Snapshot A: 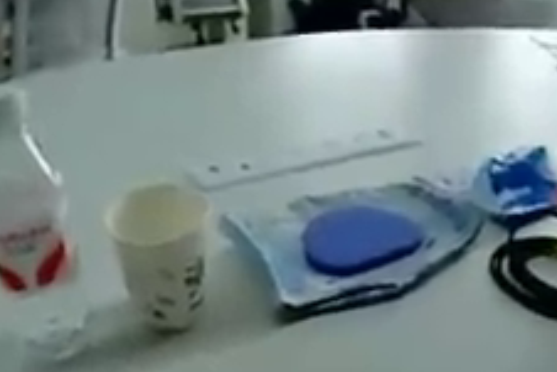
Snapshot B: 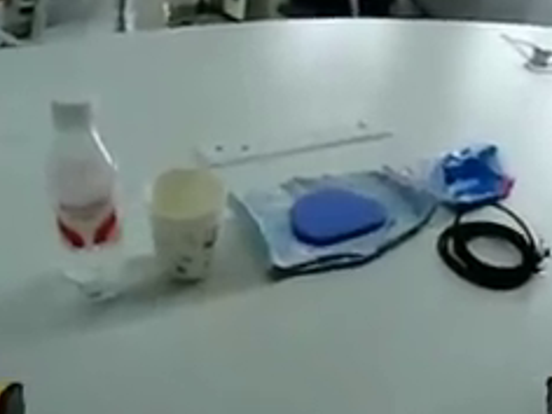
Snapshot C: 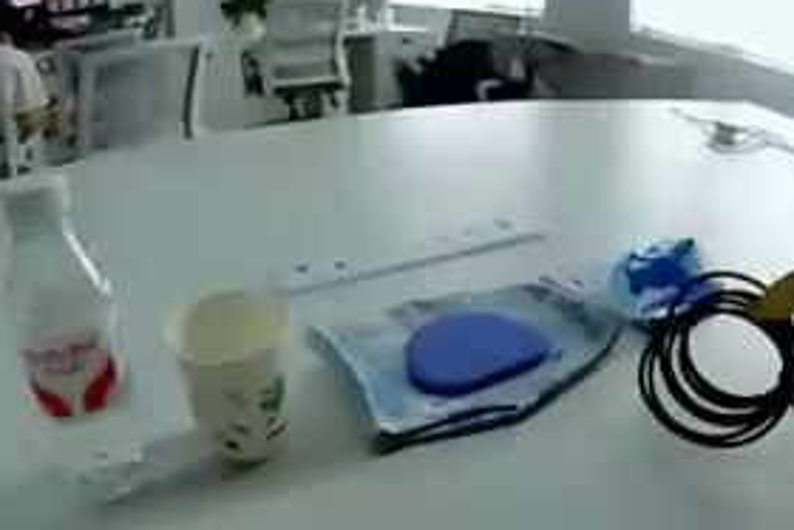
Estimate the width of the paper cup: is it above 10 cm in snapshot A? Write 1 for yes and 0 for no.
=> 0
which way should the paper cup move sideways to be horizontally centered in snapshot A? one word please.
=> Right
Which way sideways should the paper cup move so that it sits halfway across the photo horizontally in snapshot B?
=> Right
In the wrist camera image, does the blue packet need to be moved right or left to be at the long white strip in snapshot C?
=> Left
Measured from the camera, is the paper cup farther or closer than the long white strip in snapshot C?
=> Closer
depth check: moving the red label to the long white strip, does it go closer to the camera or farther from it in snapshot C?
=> Farther
